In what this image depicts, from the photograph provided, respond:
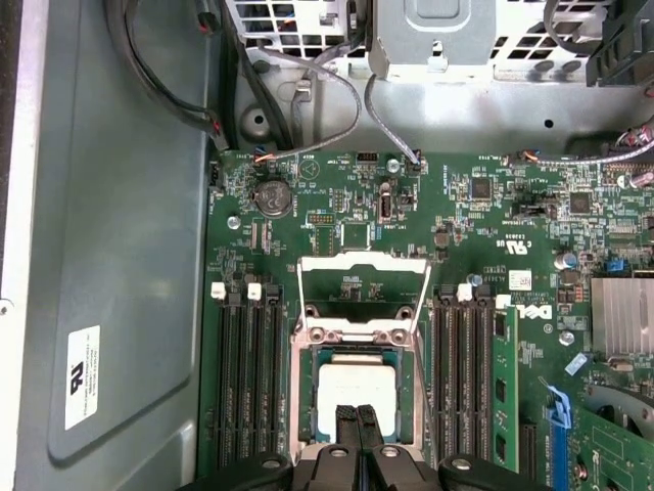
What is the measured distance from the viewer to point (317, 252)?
23.9 centimetres

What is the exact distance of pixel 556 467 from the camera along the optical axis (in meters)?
0.223

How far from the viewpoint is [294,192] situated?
9.56 inches

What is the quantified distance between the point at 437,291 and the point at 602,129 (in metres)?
0.150

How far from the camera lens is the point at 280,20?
0.219m

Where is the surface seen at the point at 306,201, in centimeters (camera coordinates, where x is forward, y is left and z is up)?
(24.2, 1.3, 3.0)

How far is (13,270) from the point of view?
103mm

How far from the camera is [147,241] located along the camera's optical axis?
0.175 m

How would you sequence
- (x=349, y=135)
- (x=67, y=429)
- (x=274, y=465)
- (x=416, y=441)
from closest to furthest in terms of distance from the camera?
(x=274, y=465) → (x=67, y=429) → (x=416, y=441) → (x=349, y=135)

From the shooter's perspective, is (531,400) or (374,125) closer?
(531,400)

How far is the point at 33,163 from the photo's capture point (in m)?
0.107

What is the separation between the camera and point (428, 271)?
18.3cm

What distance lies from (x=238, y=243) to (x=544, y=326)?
18.5 cm

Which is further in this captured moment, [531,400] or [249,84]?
[249,84]

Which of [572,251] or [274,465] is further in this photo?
[572,251]

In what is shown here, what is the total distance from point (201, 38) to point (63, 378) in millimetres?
198

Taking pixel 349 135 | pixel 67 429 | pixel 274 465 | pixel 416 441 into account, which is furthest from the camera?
pixel 349 135

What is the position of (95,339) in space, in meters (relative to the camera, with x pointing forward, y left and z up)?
(0.137, 0.079, -0.030)

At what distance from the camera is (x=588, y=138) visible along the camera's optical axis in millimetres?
253

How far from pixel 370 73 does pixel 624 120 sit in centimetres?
16.4

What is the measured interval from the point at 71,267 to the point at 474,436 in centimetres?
21.5

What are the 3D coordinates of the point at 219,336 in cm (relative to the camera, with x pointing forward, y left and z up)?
(23.2, 6.2, -4.9)
